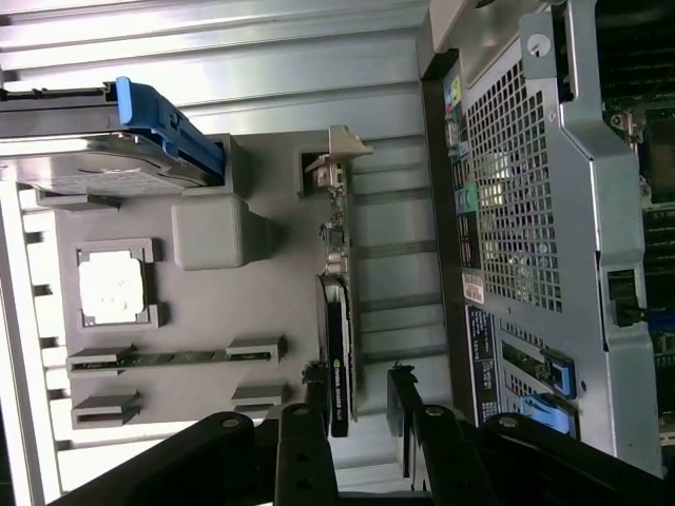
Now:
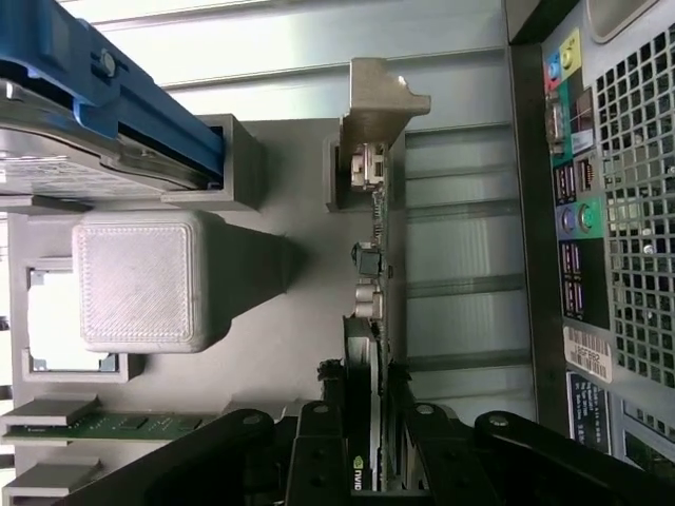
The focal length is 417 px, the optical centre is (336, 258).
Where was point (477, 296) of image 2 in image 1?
[406, 256]
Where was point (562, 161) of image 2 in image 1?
[456, 160]
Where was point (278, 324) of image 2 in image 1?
[266, 282]
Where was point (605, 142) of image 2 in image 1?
[473, 150]
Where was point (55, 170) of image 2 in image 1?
[125, 177]
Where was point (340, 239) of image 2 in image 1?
[308, 219]
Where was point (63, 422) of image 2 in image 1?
[114, 359]
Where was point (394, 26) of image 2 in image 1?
[342, 64]
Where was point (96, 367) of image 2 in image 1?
[133, 319]
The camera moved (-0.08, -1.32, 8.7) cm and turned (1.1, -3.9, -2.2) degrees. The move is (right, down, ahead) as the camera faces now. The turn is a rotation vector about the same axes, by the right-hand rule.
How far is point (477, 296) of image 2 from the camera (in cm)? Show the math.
Same point in image 1: (406, 256)
Lens distortion: small
Corrected for the turn = (406, 256) rotated by (-1.1, 3.9, 2.2) degrees = (435, 267)
Parallax in x = 435 − 477 = -42 px
Pixels from centre = 435 − 336 = 99 px
Depth = (focal length × move right − pixels from centre × move ahead) / parallax = (417 × (-0.08) − 99 × 8.7) / (-42) = (-33.36 − 861.3) / (-42) = -894.66 / (-42) = 21.3 cm
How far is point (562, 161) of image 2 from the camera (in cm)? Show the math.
Same point in image 1: (456, 160)
Lens distortion: small
Corrected for the turn = (456, 160) rotated by (-1.1, 3.9, 2.2) degrees = (490, 172)
Parallax in x = 490 − 562 = -72 px
Pixels from centre = 490 − 336 = 154 px
Depth = (focal length × move right − pixels from centre × move ahead) / parallax = (417 × (-0.08) − 154 × 8.7) / (-72) = (-33.36 − 1339.8) / (-72) = -1373.16 / (-72) = 19.1 cm
